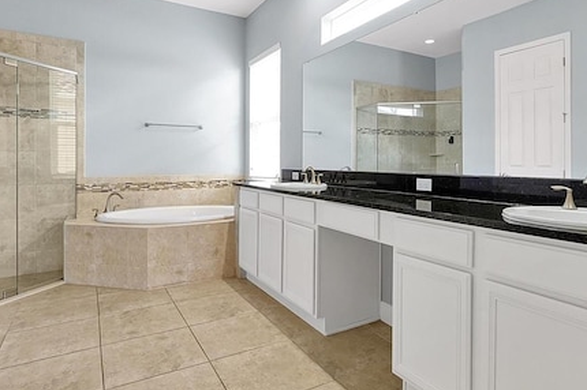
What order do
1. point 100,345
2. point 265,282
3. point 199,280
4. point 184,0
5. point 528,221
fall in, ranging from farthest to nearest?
point 184,0
point 199,280
point 265,282
point 100,345
point 528,221

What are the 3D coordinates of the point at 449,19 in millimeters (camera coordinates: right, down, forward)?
(800, -897, 1818)

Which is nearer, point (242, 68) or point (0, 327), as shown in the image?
point (0, 327)

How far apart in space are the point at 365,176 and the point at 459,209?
119cm

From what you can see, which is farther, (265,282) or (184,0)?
(184,0)

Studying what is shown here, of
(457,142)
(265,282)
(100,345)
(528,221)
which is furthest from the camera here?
(265,282)

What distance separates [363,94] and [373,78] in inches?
5.4

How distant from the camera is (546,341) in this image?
41.1 inches

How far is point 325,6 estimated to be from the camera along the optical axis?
286 centimetres

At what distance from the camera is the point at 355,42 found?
2.54 meters

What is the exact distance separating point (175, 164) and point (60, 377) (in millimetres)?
2558

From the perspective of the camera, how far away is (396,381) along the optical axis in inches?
71.3

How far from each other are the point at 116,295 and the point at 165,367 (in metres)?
1.30

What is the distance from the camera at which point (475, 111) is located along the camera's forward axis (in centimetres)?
175

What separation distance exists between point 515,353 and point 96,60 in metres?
4.11

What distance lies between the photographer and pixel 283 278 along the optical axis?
2540mm

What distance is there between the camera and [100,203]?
12.7 ft

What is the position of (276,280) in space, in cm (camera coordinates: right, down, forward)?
(-10, 56, 263)

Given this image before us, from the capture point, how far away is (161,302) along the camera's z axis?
294cm

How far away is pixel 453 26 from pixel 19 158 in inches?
138

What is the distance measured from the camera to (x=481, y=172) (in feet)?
5.78

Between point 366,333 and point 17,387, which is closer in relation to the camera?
point 17,387

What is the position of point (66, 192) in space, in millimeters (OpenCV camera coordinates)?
(-2064, -39, 3701)
